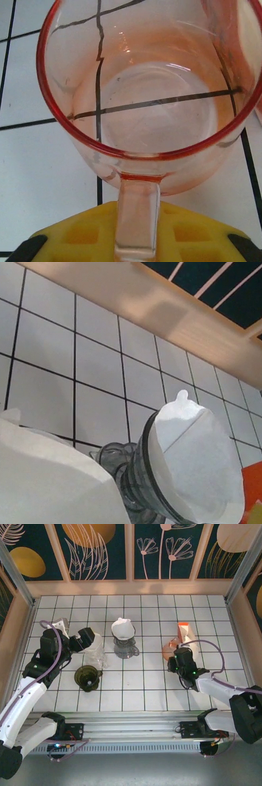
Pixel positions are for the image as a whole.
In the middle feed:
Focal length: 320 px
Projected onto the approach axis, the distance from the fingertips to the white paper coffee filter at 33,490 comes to 0.078m.
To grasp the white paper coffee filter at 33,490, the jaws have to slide left.
